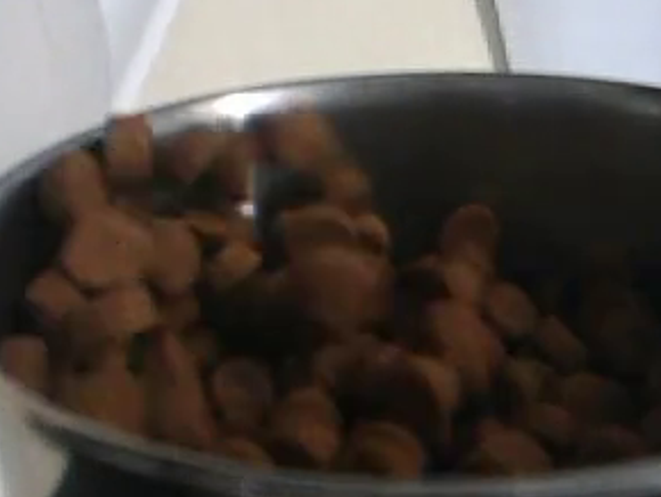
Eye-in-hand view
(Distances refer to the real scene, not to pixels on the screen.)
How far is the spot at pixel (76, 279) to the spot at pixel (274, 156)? 0.033m.
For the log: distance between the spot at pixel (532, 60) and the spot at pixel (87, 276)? 0.436m.
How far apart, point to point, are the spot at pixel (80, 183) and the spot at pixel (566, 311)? 0.062m.
